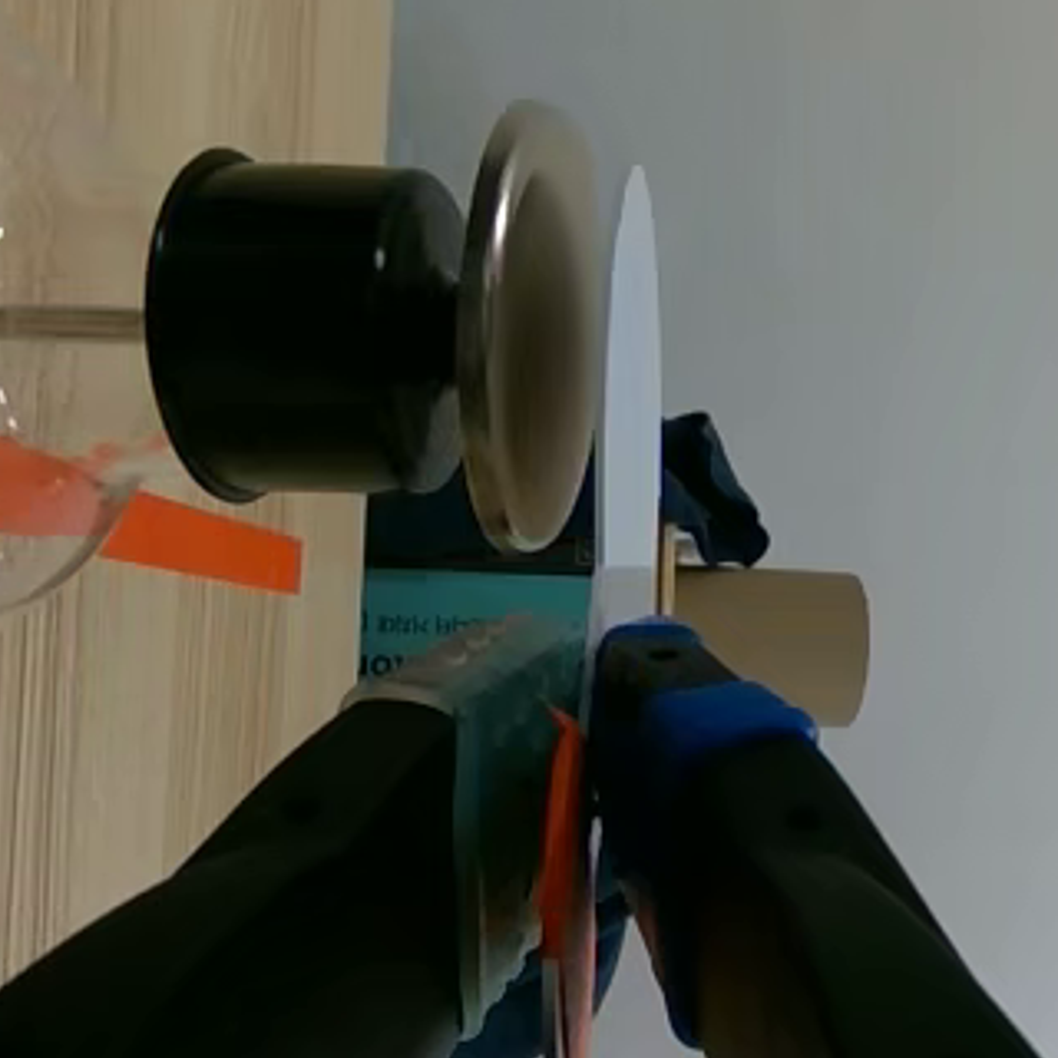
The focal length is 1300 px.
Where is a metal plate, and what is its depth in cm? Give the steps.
Position in the image: (530, 328)
Edge pixels: (523, 550), (535, 104)
Span in the image = √((535 − 523)² + (550 − 104)²) = 446 px
Actual span ≈ 4.5 cm
Depth = focal length × actual span / span in the image = 1300 × 4.5 / 446 = 13.1 cm
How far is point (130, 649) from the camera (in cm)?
34.4
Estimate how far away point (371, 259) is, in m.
0.13
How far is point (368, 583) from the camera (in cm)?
58.0
